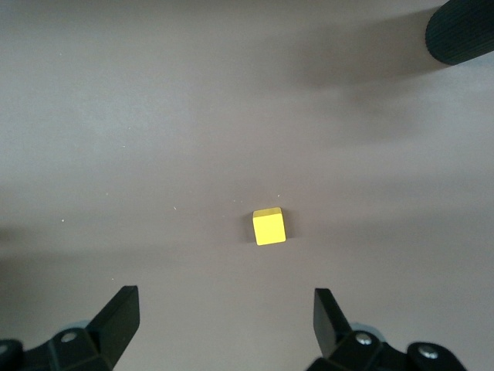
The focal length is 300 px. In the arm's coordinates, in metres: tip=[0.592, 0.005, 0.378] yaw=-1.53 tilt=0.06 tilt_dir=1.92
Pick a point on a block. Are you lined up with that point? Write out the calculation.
Block: at (268, 227)
Going straight down, the gripper lands at: (253, 191)
Offset right in the image ≈ 0.026 m
Offset up in the image ≈ -0.053 m
Image right, in the arm's axes = (cos(yaw), sin(yaw)) = (cos(-1.53), sin(-1.53)) = (0.041, -0.999)
Image up, in the arm's axes = (-sin(yaw), cos(yaw)) = (0.999, 0.041)
Move = offset right * image right + offset up * image up = 0.026 * (0.041, -0.999) + (-0.053) * (0.999, 0.041) = (-0.052, -0.028) m
Target = tip + move = (0.592, 0.005) + (-0.052, -0.028) = (0.540, -0.023) m
Distance to move = sqrt((-0.052)^2 + (-0.028)^2) = 0.059 m
Lined up (within 0.02 m)? 0.059 >= 0.02, so no
